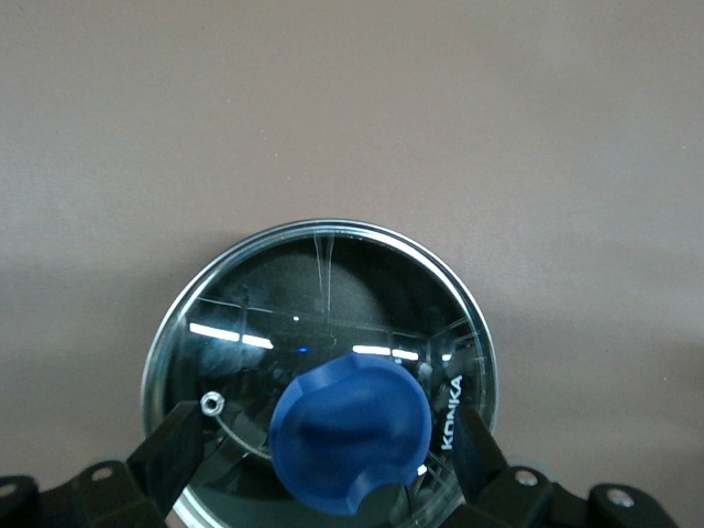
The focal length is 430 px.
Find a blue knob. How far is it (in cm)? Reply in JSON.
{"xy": [349, 431], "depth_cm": 15.4}
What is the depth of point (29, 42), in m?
0.257
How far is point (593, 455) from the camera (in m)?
0.329
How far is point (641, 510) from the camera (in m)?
0.092
